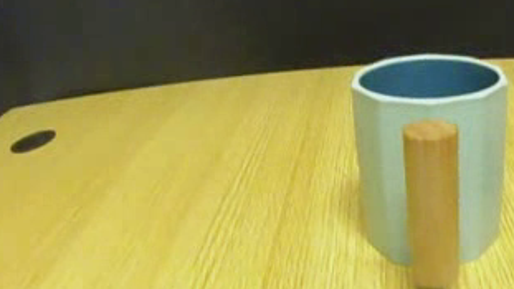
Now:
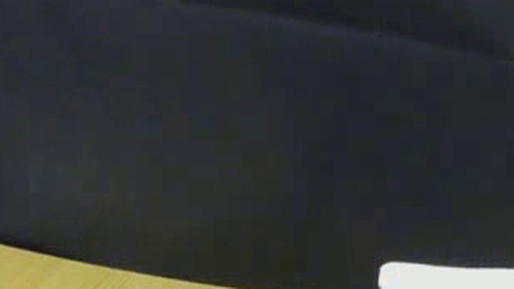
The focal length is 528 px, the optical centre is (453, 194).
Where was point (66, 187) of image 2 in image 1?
[130, 25]
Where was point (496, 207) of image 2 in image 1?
out of view
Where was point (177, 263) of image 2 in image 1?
[243, 65]
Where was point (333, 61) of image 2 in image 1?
out of view
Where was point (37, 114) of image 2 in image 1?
out of view
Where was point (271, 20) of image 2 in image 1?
out of view
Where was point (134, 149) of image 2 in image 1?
out of view
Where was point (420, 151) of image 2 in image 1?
out of view
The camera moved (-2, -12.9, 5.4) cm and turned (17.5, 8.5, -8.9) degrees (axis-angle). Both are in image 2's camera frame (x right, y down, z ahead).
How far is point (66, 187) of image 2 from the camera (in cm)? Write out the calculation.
Match in image 1: (130, 25)
Lens distortion: too large to triangulate
Depth by eye ≈ 46.8 cm
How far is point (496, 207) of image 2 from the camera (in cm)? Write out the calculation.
Match in image 1: out of view, so can't triangulate
Depth by eye ≈ 55.7 cm
